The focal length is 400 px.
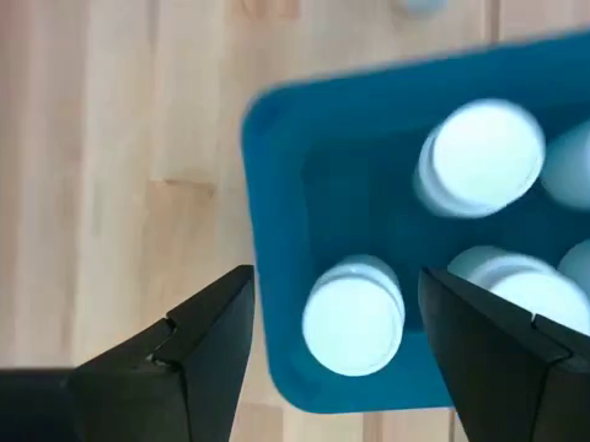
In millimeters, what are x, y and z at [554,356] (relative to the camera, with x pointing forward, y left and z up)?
(60, -40, -21)

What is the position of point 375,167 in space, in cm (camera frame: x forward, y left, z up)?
(21.1, -4.3, 2.8)

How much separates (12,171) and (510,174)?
28.6 centimetres

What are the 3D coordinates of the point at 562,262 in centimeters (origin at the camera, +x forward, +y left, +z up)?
(19.0, -13.0, -2.0)

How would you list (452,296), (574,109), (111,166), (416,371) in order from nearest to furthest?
(452,296), (416,371), (574,109), (111,166)

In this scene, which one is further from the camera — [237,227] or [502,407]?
[237,227]

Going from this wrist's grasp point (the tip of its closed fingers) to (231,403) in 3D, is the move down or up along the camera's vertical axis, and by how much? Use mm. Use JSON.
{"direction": "down", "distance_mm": 20}

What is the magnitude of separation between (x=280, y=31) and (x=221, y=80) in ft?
0.142

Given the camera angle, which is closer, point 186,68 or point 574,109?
point 574,109

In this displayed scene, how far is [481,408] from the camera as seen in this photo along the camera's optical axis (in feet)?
0.252

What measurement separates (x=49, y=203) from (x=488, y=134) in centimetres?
25.3

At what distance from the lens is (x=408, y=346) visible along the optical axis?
185 mm

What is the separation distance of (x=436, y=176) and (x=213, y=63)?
0.508ft

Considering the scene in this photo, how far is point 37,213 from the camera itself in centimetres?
25.7

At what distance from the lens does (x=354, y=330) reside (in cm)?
14.2

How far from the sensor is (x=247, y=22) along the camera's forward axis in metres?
0.227

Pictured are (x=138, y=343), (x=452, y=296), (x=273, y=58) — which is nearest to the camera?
(x=138, y=343)

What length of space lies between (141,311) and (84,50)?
6.50 inches

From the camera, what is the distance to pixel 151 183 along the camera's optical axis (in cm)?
24.0

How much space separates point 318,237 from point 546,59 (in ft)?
0.421

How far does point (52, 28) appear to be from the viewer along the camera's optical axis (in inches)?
10.06

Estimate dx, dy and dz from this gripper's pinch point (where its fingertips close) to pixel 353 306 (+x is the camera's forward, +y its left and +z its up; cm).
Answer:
(3.3, -0.7, -1.2)

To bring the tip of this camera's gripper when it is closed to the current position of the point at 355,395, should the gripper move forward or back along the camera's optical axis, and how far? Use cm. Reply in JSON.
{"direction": "forward", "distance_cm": 4.1}

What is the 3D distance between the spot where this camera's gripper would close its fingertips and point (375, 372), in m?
0.066

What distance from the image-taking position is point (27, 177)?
0.849ft

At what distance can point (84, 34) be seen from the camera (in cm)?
25.0

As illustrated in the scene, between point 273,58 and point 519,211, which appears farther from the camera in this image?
point 273,58
